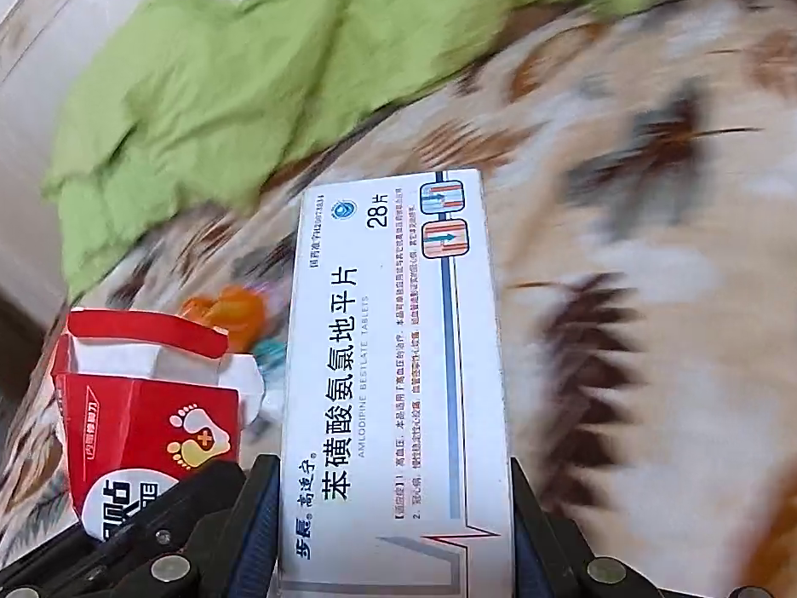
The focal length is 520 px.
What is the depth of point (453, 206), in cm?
13.0
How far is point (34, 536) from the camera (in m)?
0.438
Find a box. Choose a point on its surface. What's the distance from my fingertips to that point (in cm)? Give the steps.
Where the fingertips would meet: at (388, 474), depth ≈ 12.9 cm
Box: at (394, 485), depth ≈ 9.8 cm
Forward = object depth − fingertip depth = 9.8 − 12.9 = -3.1 cm
Right of the fingertips ≈ 0.1 cm
Down from the fingertips ≈ -0.6 cm
Total distance = √(forward² + right² + down²) = √((-3.1)² + 0.1² + (-0.6)²) = 3.2 cm
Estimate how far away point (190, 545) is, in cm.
8.4
